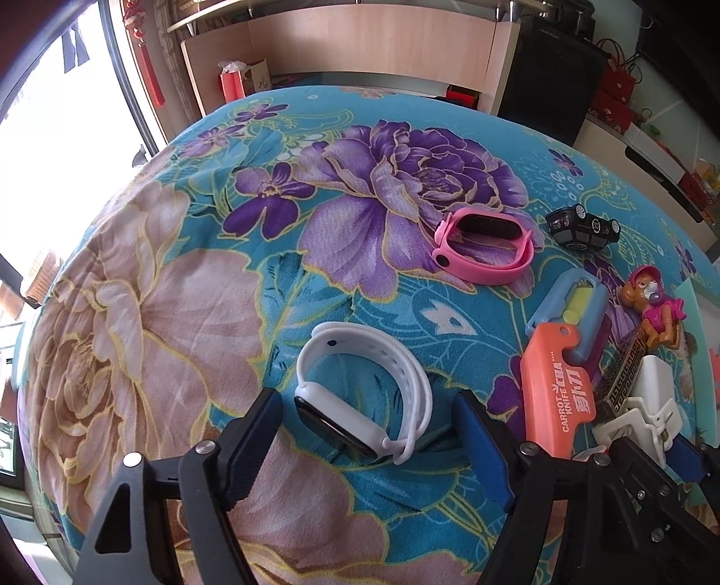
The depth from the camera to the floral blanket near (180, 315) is 133 millimeters.
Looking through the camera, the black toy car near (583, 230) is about 143 millimeters away.
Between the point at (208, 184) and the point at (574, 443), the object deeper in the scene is the point at (208, 184).
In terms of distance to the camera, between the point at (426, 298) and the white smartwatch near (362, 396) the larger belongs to the point at (426, 298).
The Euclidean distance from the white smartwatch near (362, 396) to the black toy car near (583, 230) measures 184 millimeters.
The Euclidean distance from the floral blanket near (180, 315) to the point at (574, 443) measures 231 millimeters.
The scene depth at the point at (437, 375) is 123 millimeters.
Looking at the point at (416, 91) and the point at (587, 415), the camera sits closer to the point at (587, 415).
